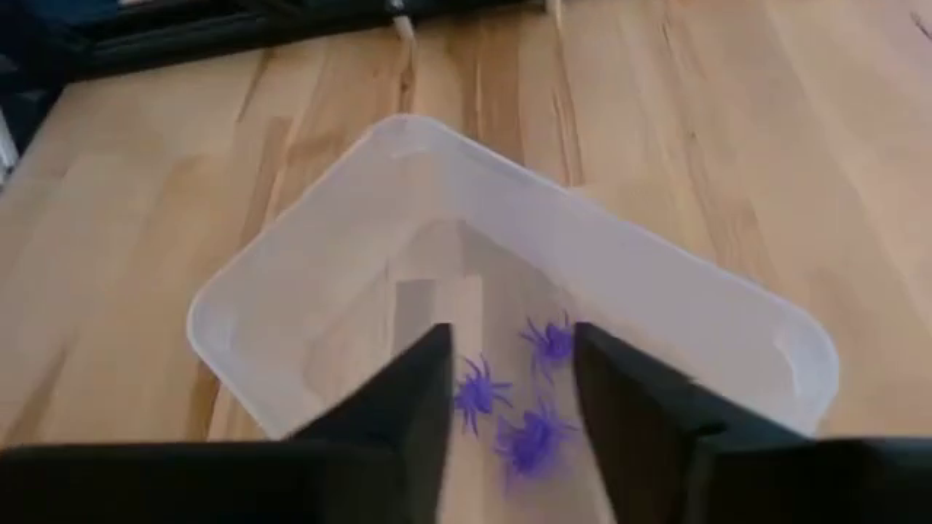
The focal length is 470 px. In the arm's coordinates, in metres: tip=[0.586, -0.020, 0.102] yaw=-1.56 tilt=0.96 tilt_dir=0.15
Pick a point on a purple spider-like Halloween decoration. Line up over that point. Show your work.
Purple spider-like Halloween decoration: at (526, 444)
Where the gripper would land: (550, 439)
Gap right in the image ≈ -0.010 m
Gap up in the image ≈ -0.002 m
Image right, in the arm's axes = (cos(yaw), sin(yaw)) = (cos(-1.56), sin(-1.56)) = (0.011, -1.000)
Image up, in the arm's axes = (-sin(yaw), cos(yaw)) = (1.000, 0.011)
Move = gap right · image right + gap up · image up = -0.010 · (0.011, -1.000) + (-0.002) · (1.000, 0.011) = (-0.002, 0.010) m
New position = tip + move = (0.586, -0.020) + (-0.002, 0.010) = (0.584, -0.010) m
Length of the move = √((-0.002)² + 0.010²) = 0.010 m
Lined up before moving (within 0.02 m)? 0.010 < 0.02, so yes
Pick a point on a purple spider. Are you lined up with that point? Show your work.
Purple spider: at (481, 392)
Where the gripper would land: (550, 439)
Gap right in the image ≈ -0.028 m
Gap up in the image ≈ 0.020 m
Image right, in the arm's axes = (cos(yaw), sin(yaw)) = (cos(-1.56), sin(-1.56)) = (0.011, -1.000)
Image up, in the arm's axes = (-sin(yaw), cos(yaw)) = (1.000, 0.011)
Move = gap right · image right + gap up · image up = -0.028 · (0.011, -1.000) + 0.020 · (1.000, 0.011) = (0.020, 0.028) m
New position = tip + move = (0.586, -0.020) + (0.020, 0.028) = (0.606, 0.008) m
Length of the move = √(0.020² + 0.028²) = 0.034 m
Lined up (within 0.02 m)? 0.034 ≥ 0.02, so no
